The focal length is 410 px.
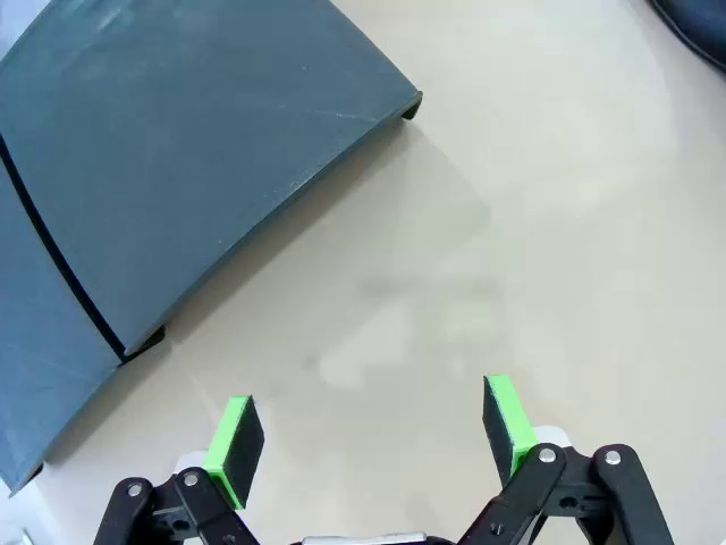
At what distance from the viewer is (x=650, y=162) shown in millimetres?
226

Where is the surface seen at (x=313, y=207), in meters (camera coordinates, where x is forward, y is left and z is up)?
(0.260, 0.033, 0.046)

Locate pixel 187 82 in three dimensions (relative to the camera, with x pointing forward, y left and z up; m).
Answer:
(0.193, 0.097, 0.107)

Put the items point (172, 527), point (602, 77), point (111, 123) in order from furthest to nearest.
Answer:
point (602, 77)
point (111, 123)
point (172, 527)

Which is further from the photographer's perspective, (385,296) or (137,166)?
(385,296)

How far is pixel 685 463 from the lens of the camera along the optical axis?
0.660 feet

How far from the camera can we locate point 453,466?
0.230 meters

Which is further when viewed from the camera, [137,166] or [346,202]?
[346,202]

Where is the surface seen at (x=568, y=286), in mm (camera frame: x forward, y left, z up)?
(229, -123, -5)

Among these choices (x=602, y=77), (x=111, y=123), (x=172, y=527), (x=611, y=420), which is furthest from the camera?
(x=602, y=77)

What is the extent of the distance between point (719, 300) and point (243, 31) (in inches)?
13.63

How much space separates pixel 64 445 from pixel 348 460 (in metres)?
0.268

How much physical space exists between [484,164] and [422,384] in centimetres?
14.1

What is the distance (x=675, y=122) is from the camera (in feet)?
0.735

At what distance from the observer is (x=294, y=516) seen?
0.242m

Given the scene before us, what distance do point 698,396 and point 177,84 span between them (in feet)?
1.242

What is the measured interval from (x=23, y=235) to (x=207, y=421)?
179mm

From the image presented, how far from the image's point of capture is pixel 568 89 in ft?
0.787

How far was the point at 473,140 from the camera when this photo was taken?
0.247 m

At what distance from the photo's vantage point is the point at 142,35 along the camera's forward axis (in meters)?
0.189

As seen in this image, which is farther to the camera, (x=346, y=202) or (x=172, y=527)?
(x=346, y=202)

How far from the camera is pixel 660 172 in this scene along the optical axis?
0.224 m

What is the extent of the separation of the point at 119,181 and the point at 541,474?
236 mm
